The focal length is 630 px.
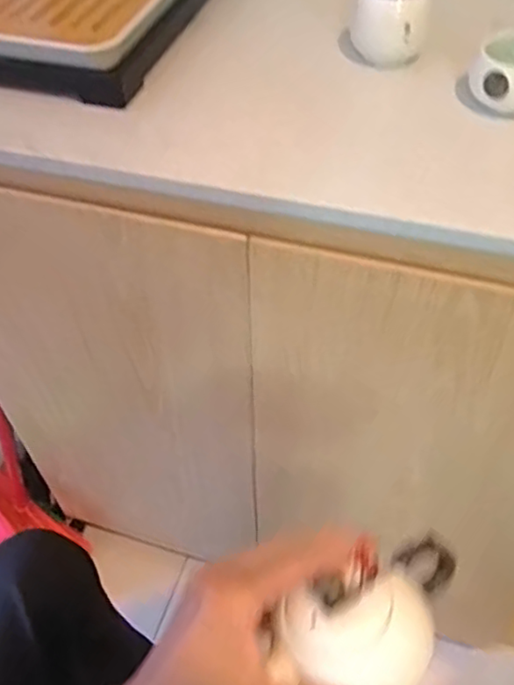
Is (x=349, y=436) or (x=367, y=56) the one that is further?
(x=349, y=436)

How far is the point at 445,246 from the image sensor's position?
16.87 inches

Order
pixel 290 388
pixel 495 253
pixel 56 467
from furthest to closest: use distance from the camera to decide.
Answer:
1. pixel 56 467
2. pixel 290 388
3. pixel 495 253

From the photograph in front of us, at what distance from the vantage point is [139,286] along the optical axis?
0.57m

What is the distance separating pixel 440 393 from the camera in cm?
53.5

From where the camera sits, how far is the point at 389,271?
1.493 feet

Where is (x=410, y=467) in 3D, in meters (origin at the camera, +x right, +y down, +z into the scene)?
(0.155, 0.127, 0.643)

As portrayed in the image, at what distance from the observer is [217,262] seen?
0.51 m

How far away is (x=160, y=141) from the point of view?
53.1 centimetres

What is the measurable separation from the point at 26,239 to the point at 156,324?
0.15m

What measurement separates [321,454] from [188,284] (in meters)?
0.26

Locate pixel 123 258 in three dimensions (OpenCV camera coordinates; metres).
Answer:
(-0.117, -0.073, 0.550)

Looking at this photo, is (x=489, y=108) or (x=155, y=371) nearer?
(x=489, y=108)

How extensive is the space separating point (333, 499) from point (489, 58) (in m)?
0.49

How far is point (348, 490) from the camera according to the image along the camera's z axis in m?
0.72

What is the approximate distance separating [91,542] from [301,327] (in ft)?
2.67

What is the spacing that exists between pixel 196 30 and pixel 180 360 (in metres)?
0.31

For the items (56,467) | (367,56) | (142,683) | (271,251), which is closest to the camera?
(142,683)

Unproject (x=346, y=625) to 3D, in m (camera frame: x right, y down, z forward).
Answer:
(0.043, 0.137, 0.300)

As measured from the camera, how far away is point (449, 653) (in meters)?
1.06

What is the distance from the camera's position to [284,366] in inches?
22.81

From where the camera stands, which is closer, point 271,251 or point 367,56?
point 271,251

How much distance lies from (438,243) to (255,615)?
266mm
